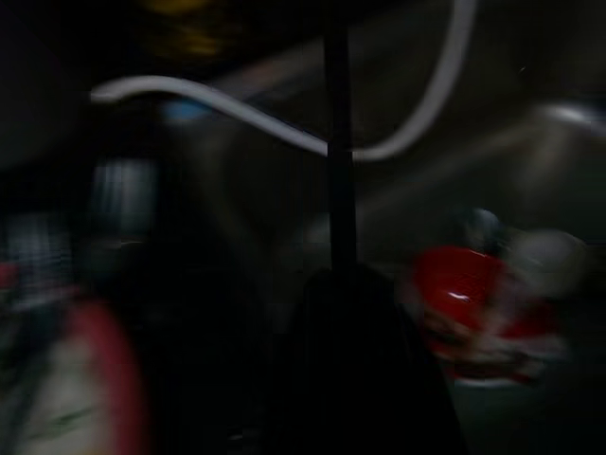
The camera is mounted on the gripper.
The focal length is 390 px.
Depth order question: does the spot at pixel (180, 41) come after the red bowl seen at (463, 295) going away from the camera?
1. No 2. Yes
1.
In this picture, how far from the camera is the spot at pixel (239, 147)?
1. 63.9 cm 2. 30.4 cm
2.
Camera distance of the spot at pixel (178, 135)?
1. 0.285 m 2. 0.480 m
1.
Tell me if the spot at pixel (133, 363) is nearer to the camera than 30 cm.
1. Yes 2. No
1.
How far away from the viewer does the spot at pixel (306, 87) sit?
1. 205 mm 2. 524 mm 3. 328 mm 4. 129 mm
3.
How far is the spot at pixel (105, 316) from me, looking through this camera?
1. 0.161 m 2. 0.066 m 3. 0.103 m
1.
